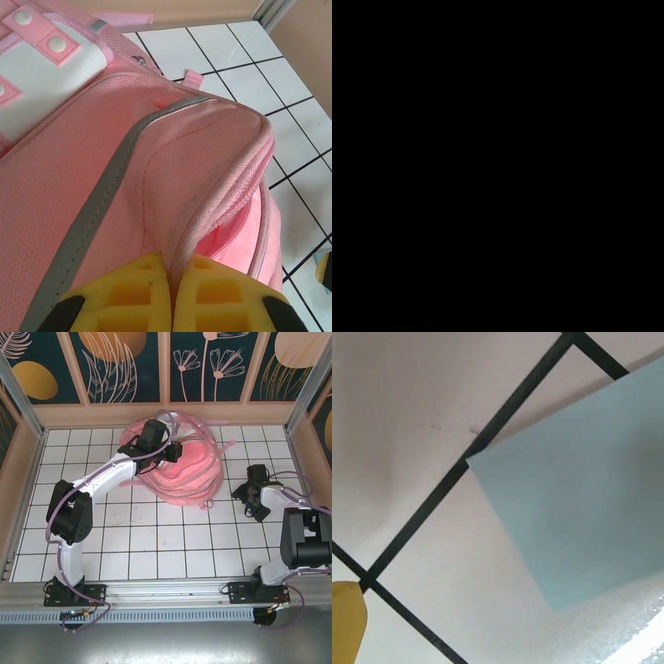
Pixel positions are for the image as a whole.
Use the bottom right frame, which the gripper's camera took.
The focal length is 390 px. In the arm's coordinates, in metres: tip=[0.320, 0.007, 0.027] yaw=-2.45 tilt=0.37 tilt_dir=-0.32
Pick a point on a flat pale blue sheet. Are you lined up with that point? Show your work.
Flat pale blue sheet: pixel (636, 474)
Spot straight below the gripper: (559, 567)
Gap right in the image ≈ 0.022 m
Gap up in the image ≈ 0.028 m
Image right, in the arm's axes = (cos(yaw), sin(yaw)) = (cos(-2.45), sin(-2.45)) = (-0.770, -0.638)
Image up, in the arm's axes = (-sin(yaw), cos(yaw)) = (0.638, -0.770)
Move = gap right × image right + gap up × image up = 0.022 × (-0.770, -0.638) + 0.028 × (0.638, -0.770) = (0.001, -0.036) m
Goal = tip + move = (0.320, 0.007) + (0.001, -0.036) = (0.321, -0.029) m
Distance to move = √(0.001² + (-0.036)²) = 0.036 m
Lined up (within 0.02 m)? 0.036 ≥ 0.02, so no
